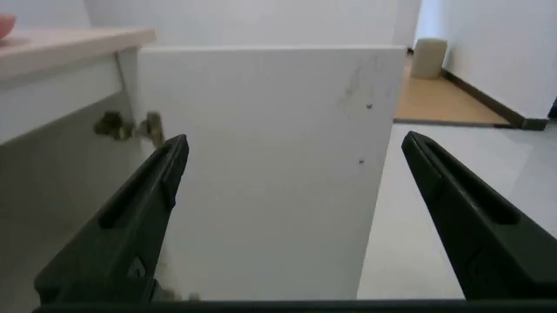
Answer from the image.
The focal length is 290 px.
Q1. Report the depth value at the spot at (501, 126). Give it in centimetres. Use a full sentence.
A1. The spot at (501, 126) lies at roughly 175.6 cm from the camera.

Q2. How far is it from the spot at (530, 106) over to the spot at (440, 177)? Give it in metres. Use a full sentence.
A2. The direct distance between the spot at (530, 106) and the spot at (440, 177) works out to 2.224 m.

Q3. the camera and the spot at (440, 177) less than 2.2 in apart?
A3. No

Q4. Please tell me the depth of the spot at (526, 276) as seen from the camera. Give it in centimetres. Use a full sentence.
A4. Looking through the camera, the spot at (526, 276) is about 6.6 cm away.

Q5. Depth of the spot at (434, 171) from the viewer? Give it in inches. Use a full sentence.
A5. The distance between the lens and the spot at (434, 171) is 4.0 in.

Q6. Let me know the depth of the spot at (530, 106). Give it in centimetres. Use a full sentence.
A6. The z-distance from the camera to the spot at (530, 106) is 172.4 cm.

